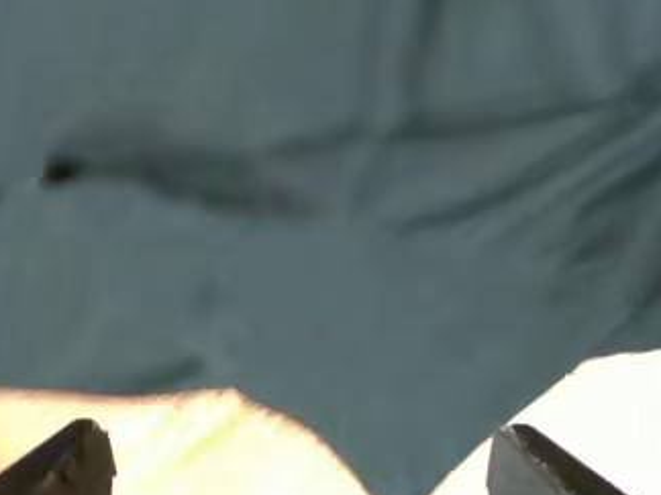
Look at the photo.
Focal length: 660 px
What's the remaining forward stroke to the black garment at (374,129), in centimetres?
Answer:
Around 22.7 cm
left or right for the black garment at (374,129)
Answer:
Right
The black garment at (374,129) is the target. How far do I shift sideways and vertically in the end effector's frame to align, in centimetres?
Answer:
Right: 3.4 cm; down: 2.1 cm
